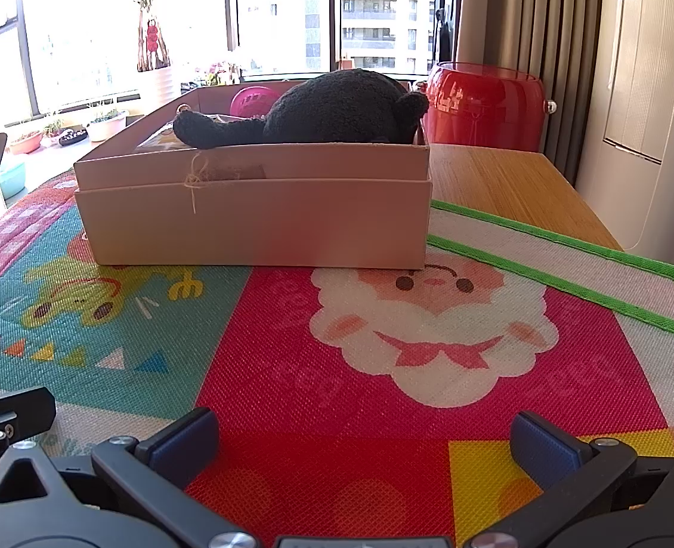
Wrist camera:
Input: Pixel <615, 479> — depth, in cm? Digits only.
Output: 6.3
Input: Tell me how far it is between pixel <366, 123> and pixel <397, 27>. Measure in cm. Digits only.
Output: 273.0
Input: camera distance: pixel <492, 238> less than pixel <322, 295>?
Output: no
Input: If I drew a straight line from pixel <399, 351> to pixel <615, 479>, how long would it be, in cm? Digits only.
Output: 12.0
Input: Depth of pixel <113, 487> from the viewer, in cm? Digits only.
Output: 7.0
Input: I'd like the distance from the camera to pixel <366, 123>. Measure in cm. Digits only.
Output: 21.2
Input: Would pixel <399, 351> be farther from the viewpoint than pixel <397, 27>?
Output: no
